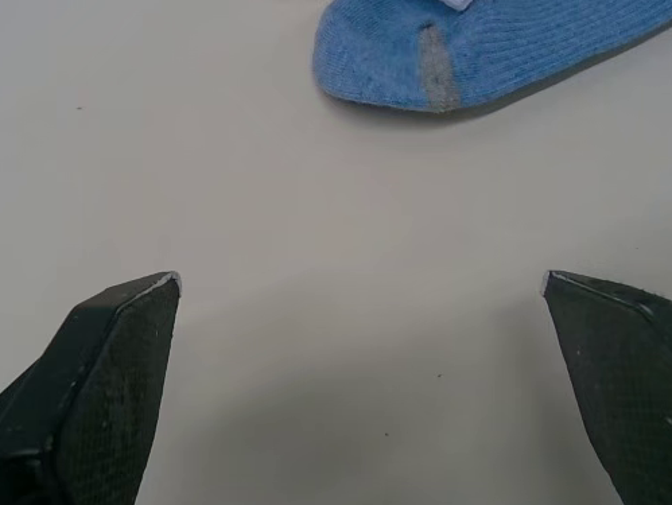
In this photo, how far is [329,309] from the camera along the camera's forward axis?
5.13 inches

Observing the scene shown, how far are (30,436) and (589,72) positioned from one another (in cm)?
16.8

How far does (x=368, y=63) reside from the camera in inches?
6.31

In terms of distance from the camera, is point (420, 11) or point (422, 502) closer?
point (422, 502)

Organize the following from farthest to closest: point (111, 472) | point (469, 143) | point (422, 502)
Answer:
point (469, 143) → point (422, 502) → point (111, 472)

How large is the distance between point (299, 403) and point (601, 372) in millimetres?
61

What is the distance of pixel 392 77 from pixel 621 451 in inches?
4.51

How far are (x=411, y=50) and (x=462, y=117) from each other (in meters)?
0.03

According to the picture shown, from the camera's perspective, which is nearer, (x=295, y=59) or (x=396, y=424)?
(x=396, y=424)

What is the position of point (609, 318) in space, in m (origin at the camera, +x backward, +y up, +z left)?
(-0.082, -0.010, -0.041)

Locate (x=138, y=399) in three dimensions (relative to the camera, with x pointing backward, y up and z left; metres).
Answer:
(-0.077, -0.021, 0.029)

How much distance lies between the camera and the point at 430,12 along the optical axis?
16.9 cm

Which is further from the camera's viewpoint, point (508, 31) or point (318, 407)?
point (508, 31)

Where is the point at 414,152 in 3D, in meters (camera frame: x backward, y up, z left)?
(-0.153, 0.028, -0.022)

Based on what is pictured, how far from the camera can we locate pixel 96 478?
0.06m

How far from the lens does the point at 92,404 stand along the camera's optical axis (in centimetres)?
6.3

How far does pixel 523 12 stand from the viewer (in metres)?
0.16

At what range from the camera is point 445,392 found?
11.5 centimetres

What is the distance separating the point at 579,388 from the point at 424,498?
36mm

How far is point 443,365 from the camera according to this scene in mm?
118

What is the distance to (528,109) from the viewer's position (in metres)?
0.16

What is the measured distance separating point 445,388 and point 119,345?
0.232 ft

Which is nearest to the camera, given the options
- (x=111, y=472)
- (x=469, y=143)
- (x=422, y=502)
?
(x=111, y=472)
